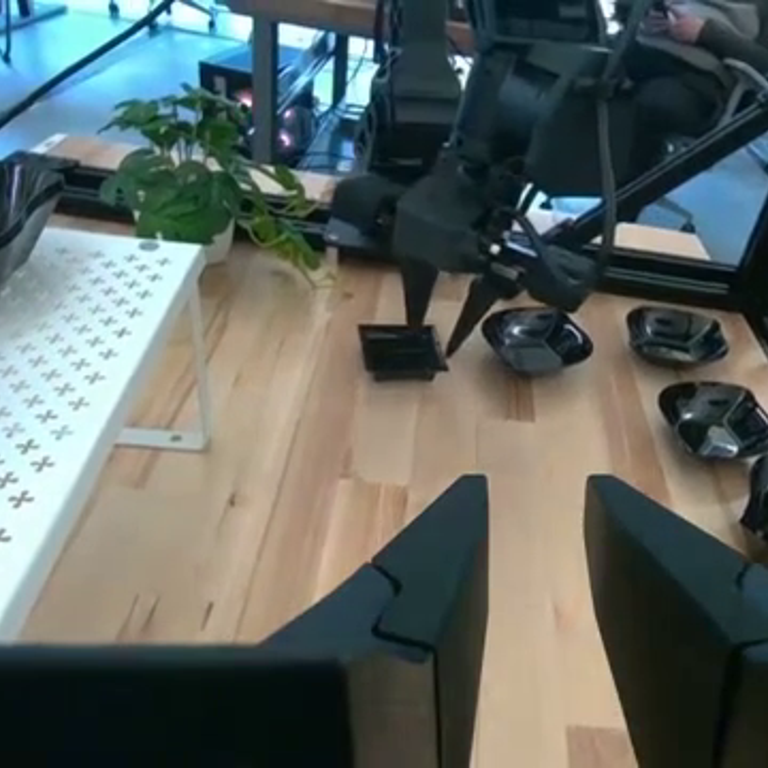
> Along the direction of approach, how far does the rounded glossy black mini plate at (538, 340) lie ahead of the tips? (Unit: cm)
approximately 43.2 cm
